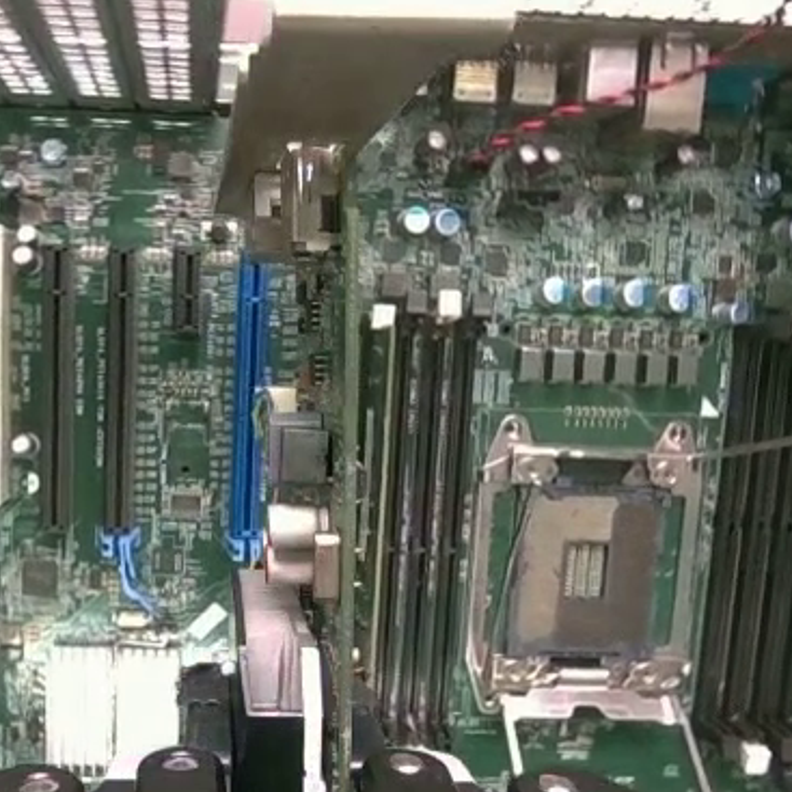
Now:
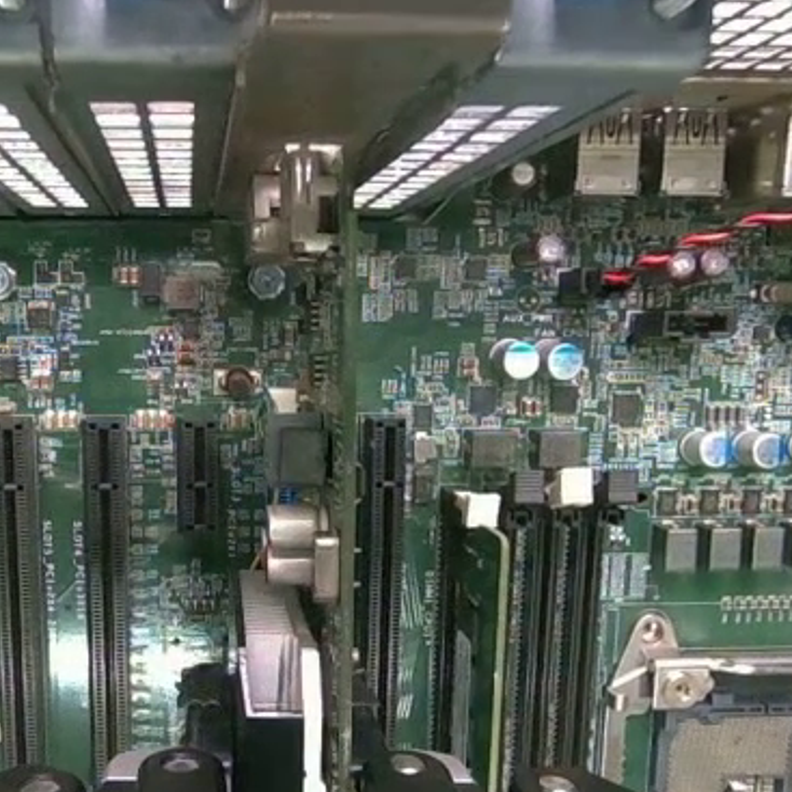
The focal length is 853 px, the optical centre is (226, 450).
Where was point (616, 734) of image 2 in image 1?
[486, 505]
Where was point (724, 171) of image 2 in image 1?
[556, 89]
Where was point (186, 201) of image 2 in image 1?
[186, 97]
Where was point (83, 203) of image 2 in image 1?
[119, 96]
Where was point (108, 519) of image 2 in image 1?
[124, 318]
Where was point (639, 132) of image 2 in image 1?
[498, 60]
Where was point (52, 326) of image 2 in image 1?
[90, 186]
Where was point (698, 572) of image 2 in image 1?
[544, 383]
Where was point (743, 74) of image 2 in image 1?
[553, 16]
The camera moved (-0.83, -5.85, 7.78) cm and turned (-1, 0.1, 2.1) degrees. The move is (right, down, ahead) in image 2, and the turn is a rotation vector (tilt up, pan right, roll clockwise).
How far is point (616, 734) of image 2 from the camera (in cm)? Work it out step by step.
In image 1: (486, 505)
Lens distortion: small
Corrected for the turn = (486, 505) rotated by (1, -0.1, -2.1) degrees = (486, 481)
Parallax in y = 481 − 734 = -253 px
Pixels from centre = 481 − 450 = 31 px
Depth = (focal length × move down − pixels from centre × move ahead) ÷ parallax = (853 × (-5.85) − 31 × 7.78) ÷ (-253) = (-4990.05 − 241.18) ÷ (-253) = -5231.23 ÷ (-253) = 20.7 cm
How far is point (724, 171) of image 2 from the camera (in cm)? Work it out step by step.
In image 1: (556, 89)
Lens distortion: small
Corrected for the turn = (556, 89) rotated by (1, -0.1, -2.1) degrees = (543, 60)
Parallax in x = 543 − 724 = -181 px
Pixels from centre = 543 − 226 = 317 px
Depth = (focal length × move right − pixels from centre × move ahead) ÷ parallax = (853 × (-0.83) − 317 × 7.78) ÷ (-181) = (-707.99 − 2466.26) ÷ (-181) = -3174.25 ÷ (-181) = 17.5 cm
